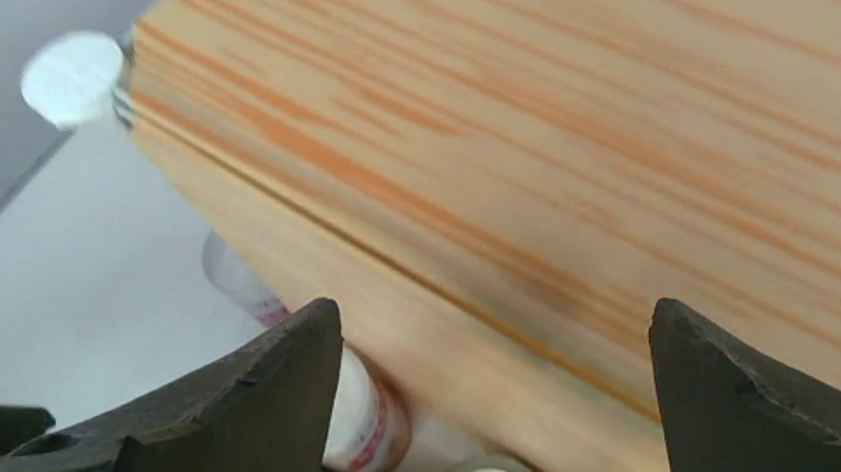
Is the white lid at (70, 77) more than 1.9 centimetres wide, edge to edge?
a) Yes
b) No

a) Yes

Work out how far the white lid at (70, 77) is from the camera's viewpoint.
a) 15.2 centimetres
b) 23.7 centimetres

b) 23.7 centimetres

